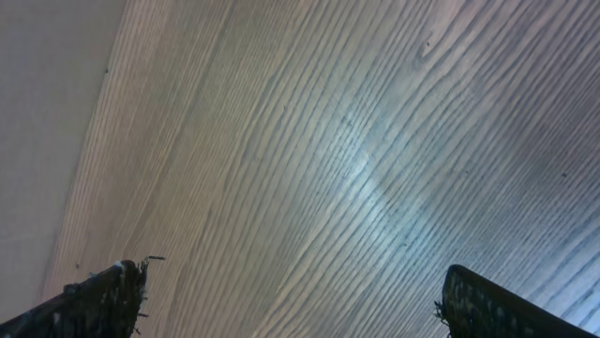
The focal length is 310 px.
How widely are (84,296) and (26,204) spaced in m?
0.518

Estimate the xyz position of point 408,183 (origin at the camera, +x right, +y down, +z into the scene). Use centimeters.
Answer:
(9.6, 1.4, 26.4)

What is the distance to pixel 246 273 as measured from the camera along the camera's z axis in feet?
1.133

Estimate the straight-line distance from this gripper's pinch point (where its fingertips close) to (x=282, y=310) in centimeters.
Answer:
26.2

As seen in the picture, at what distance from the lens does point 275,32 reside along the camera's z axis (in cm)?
31.2

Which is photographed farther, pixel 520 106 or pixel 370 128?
pixel 370 128

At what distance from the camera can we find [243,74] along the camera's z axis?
0.331 meters

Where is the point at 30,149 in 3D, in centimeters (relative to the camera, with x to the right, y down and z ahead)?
(-36.6, -2.4, 41.3)

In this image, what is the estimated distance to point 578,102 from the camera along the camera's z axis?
0.212 metres

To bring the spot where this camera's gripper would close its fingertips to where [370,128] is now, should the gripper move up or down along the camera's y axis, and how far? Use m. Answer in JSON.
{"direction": "up", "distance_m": 0.070}

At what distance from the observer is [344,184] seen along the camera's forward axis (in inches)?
11.39

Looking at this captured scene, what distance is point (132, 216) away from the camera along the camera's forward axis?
16.72 inches

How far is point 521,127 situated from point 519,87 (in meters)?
0.030

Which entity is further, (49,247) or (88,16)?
(49,247)

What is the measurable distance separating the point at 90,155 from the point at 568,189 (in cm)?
56.5

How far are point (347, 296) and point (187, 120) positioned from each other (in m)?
0.268

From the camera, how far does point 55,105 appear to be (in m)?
0.407

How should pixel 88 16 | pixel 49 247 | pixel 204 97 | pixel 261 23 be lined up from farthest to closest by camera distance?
pixel 49 247 → pixel 88 16 → pixel 204 97 → pixel 261 23

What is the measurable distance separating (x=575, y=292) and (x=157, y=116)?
449mm

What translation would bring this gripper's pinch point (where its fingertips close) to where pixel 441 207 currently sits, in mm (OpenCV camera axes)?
(121, -2, 160)

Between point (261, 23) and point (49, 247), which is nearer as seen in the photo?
point (261, 23)

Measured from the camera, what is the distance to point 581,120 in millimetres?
212

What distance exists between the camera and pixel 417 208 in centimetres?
26.3

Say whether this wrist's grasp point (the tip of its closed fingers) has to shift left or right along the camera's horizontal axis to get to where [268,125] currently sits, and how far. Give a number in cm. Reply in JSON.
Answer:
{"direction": "left", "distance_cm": 3.0}

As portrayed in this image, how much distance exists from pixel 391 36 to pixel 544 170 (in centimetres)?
15.9

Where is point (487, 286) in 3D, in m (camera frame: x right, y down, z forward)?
(0.047, 0.030, 0.075)

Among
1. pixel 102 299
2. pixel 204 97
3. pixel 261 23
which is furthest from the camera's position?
pixel 204 97
